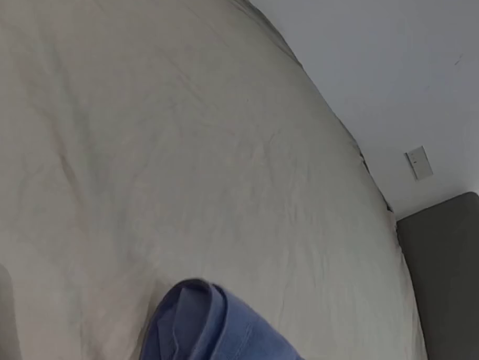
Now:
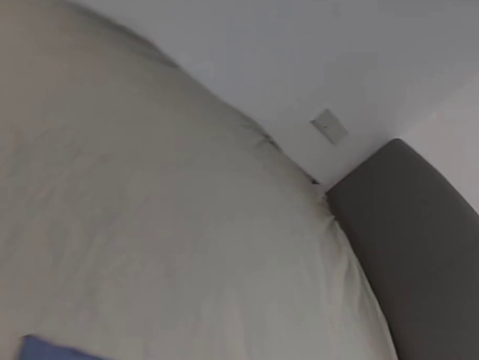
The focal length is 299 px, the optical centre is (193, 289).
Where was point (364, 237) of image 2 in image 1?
[424, 276]
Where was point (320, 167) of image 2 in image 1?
[397, 197]
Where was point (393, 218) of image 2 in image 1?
[454, 266]
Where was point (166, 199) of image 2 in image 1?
[336, 225]
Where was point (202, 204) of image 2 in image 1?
[350, 232]
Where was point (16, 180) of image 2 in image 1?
[263, 182]
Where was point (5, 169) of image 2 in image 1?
[253, 166]
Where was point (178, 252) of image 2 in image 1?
[347, 280]
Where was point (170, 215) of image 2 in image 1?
[340, 241]
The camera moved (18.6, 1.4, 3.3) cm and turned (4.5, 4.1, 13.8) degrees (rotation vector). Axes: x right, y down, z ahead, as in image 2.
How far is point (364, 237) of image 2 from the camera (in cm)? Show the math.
Match in image 1: (424, 276)
Lens distortion: too large to triangulate
Depth by eye: about 107.9 cm
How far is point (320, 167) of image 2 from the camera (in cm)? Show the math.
Match in image 1: (397, 197)
Lens distortion: too large to triangulate
Depth by eye: about 132.5 cm
